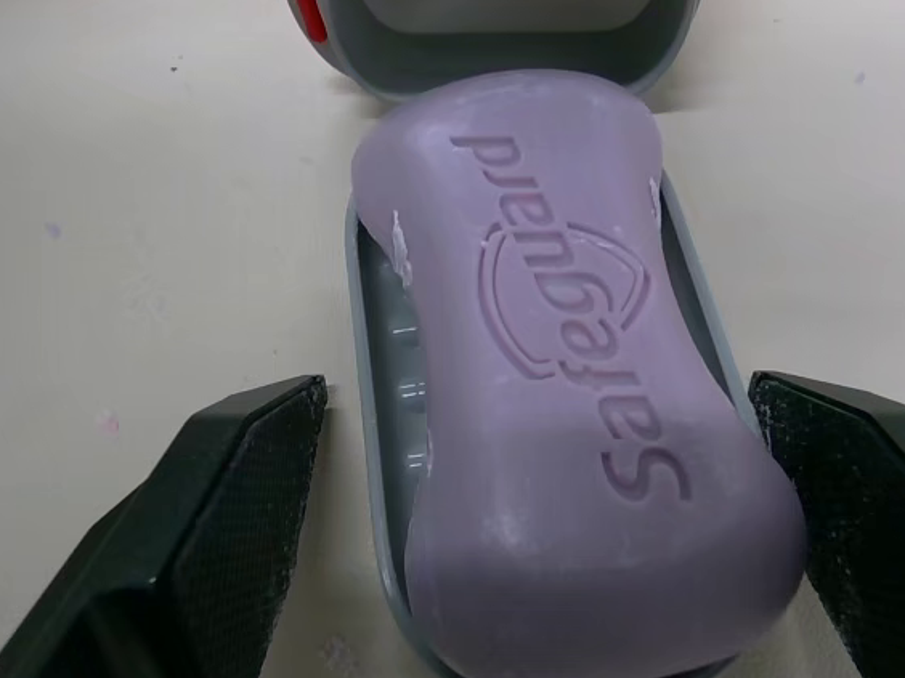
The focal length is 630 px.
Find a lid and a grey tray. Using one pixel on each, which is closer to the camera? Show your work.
Lid: pixel (408, 29), depth ≈ 12.6 cm
Grey tray: pixel (390, 361), depth ≈ 10.2 cm
Compare the depths: 10.2 < 12.6
Closer to the camera: grey tray
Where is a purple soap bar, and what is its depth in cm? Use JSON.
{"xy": [608, 540], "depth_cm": 6.8}
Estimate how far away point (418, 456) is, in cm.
9.4
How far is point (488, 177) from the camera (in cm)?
8.9
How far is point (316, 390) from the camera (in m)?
0.096
